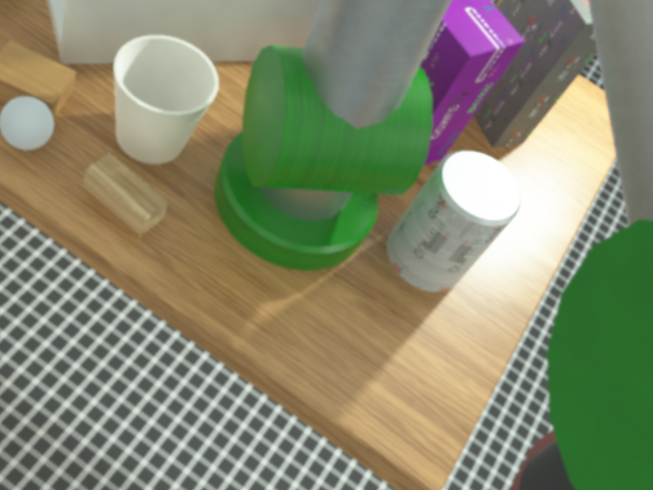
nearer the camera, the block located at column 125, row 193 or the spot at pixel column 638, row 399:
The spot at pixel column 638, row 399.
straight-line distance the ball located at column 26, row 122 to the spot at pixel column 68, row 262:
1.050 metres.
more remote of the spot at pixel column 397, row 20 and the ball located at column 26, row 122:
The ball located at column 26, row 122.
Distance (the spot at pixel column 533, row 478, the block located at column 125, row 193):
0.426 metres.
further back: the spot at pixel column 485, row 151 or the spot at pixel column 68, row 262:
The spot at pixel column 68, row 262.
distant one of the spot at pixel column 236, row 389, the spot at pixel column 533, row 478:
The spot at pixel column 236, row 389.
